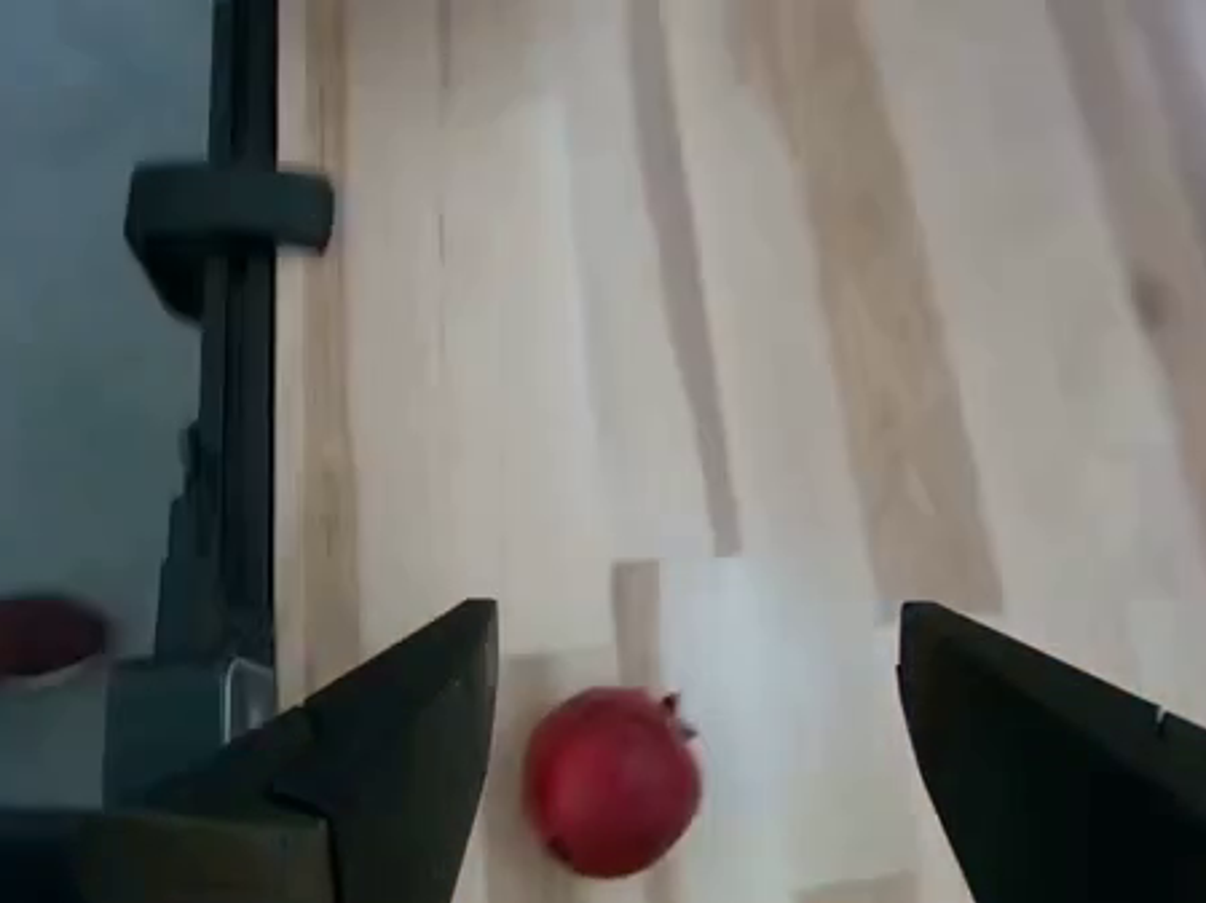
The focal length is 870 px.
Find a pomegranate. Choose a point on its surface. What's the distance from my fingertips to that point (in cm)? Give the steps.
Where the fingertips would meet: pixel (700, 631), depth ≈ 10.9 cm
Pomegranate: pixel (617, 781), depth ≈ 21.2 cm
Forward = object depth - fingertip depth = 21.2 - 10.9 = 10.3 cm
Right of the fingertips ≈ -1.0 cm
Down from the fingertips ≈ 5.4 cm
Distance = sqrt(forward^2 + right^2 + down^2) = sqrt(10.3^2 + (-1.0)^2 + 5.4^2) = 11.7 cm
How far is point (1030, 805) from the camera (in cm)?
7.7
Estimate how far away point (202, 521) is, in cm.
24.4
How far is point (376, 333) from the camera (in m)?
0.274
